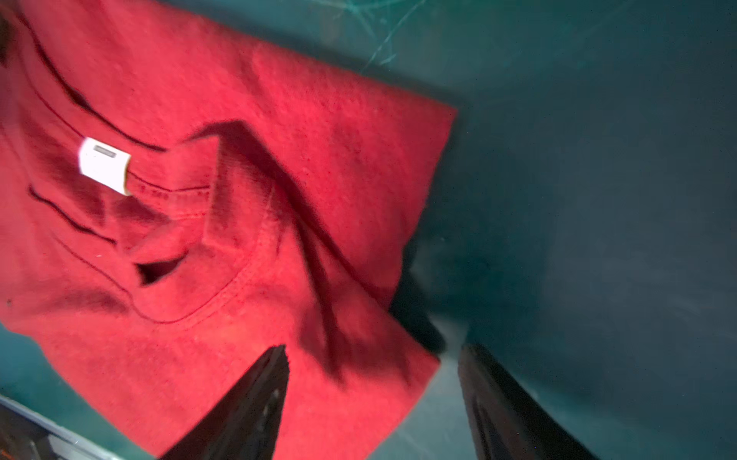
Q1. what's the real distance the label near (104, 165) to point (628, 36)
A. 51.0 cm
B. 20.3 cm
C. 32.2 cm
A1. B

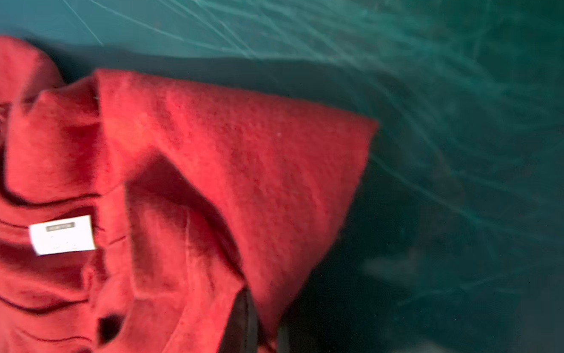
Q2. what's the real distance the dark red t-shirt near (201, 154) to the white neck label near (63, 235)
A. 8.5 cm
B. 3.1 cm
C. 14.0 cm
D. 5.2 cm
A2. A

